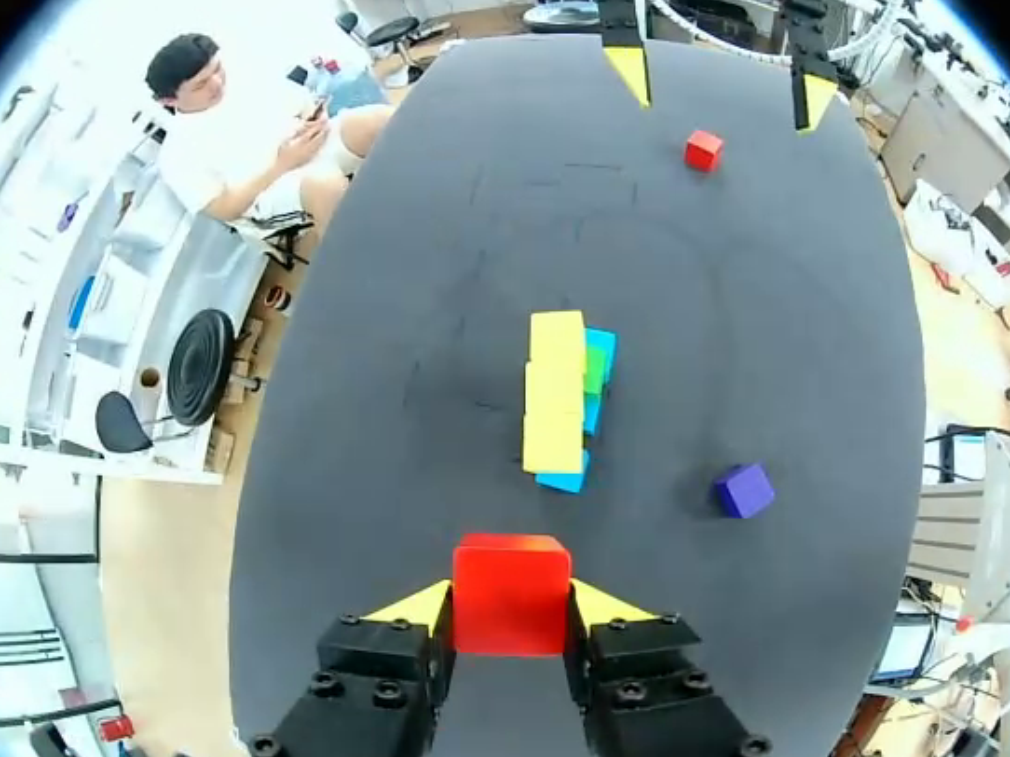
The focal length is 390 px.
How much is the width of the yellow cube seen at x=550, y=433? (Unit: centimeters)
Just about 3.0 centimeters.
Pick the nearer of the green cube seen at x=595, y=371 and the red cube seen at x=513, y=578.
That's the red cube.
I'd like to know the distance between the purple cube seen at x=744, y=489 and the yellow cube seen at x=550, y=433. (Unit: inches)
~5.8 inches
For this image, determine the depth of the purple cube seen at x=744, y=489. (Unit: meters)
0.235 meters.
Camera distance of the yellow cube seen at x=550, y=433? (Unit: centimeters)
Roughly 21.1 centimeters.
